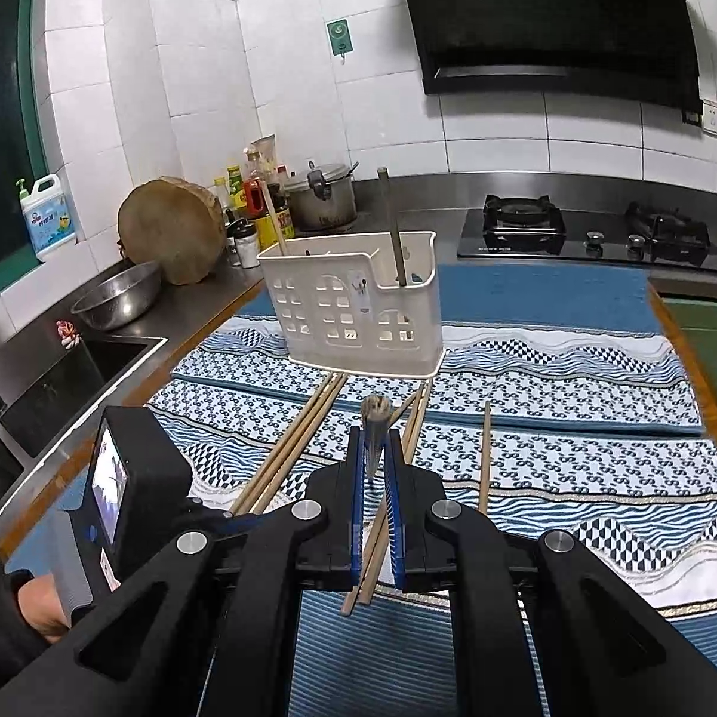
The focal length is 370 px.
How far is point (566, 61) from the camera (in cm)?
69.1
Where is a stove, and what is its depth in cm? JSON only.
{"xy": [527, 227], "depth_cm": 79.7}
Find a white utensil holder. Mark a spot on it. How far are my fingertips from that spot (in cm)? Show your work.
Where the fingertips would meet: at (371, 448), depth ≈ 12.9 cm
White utensil holder: at (345, 314), depth ≈ 38.0 cm
Ahead = object depth − fingertip depth = 38.0 − 12.9 = 25.1 cm
Right of the fingertips ≈ -2.5 cm
Down from the fingertips ≈ -7.0 cm
Total distance = √(ahead² + right² + down²) = √(25.1² + (-2.5)² + (-7.0)²) = 26.2 cm
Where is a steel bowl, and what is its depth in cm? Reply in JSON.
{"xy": [126, 295], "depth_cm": 72.1}
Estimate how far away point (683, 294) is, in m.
0.543
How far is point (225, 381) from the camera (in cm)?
44.3
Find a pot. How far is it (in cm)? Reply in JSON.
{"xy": [322, 198], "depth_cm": 93.8}
